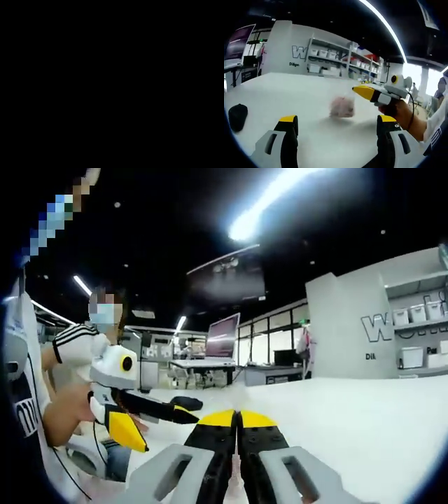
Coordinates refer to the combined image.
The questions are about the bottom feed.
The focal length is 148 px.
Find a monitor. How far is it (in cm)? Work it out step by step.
Pixel: (223, 336)
Opposite edges: (218, 356), (224, 318)
Apparent span = sqrt((224 - 218)^2 + (356 - 318)^2) = 38 px
True span: about 22.0 cm
Depth = focal length * true span / apparent span = 148 * 22.0 / 38 = 85.7 cm
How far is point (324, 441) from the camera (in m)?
0.18
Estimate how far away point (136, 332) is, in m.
4.99
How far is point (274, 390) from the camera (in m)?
0.68
